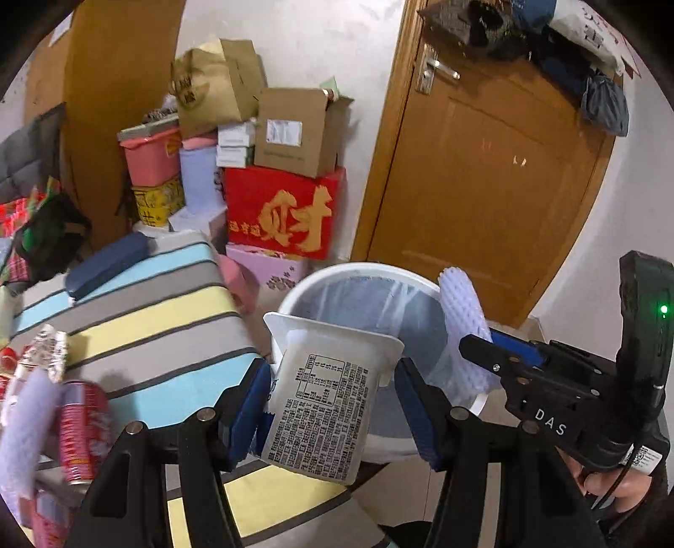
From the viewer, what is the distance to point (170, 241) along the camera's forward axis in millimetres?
324

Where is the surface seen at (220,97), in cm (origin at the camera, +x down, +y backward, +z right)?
(-56.5, -52.1, -32.3)

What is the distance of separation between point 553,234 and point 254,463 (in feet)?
3.686

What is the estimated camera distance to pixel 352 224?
3.144 feet

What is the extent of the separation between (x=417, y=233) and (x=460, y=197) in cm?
21.1

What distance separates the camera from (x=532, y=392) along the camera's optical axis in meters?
0.093

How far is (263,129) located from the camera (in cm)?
64.0

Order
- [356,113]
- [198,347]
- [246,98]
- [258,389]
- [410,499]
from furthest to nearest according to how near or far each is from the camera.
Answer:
1. [356,113]
2. [246,98]
3. [410,499]
4. [198,347]
5. [258,389]

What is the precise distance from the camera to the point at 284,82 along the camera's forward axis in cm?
64.7

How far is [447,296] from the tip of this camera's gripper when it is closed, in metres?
0.121

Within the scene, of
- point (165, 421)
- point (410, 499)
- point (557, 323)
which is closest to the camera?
point (165, 421)

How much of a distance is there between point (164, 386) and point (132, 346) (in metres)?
0.063

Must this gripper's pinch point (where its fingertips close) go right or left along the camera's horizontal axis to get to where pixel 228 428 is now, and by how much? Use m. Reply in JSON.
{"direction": "left", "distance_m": 0.031}

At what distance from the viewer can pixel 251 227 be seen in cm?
86.8

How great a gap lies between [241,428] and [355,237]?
941mm

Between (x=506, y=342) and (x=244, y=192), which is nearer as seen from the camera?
(x=506, y=342)

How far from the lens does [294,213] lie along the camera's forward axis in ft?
2.644

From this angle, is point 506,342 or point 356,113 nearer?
point 506,342

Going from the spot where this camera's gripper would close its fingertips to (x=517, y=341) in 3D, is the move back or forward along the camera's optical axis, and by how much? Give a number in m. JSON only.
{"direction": "forward", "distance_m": 0.023}

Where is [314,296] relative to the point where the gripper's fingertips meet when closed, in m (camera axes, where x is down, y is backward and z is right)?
(-0.034, -0.175, -0.023)

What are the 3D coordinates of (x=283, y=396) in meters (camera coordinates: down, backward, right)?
(0.040, -0.097, -0.020)

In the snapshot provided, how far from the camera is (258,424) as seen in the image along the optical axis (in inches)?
3.36

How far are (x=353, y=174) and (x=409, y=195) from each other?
207mm

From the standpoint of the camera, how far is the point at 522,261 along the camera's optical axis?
2.728 feet

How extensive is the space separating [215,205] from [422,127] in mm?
750

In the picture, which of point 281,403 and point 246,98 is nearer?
point 281,403

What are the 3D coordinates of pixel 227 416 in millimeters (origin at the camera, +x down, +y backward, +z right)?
(38, -71, -34)
